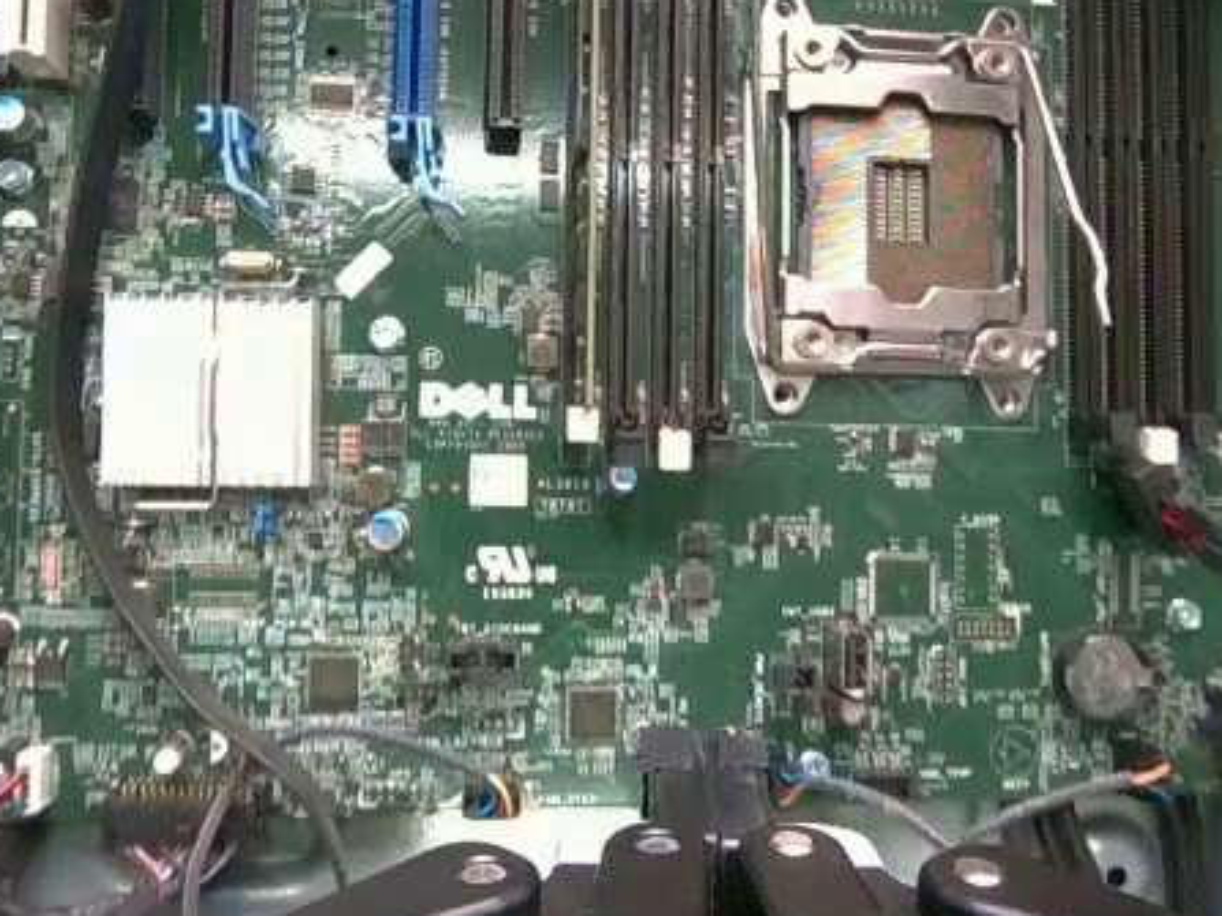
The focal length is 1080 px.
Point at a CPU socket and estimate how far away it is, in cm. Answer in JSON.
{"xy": [895, 143], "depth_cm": 26.0}
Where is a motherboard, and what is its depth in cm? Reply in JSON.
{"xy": [671, 211], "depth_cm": 25.2}
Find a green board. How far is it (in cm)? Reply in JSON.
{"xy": [925, 520], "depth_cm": 25.9}
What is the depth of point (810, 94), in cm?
25.5
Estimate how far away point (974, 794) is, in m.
0.26
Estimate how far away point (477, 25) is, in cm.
25.2
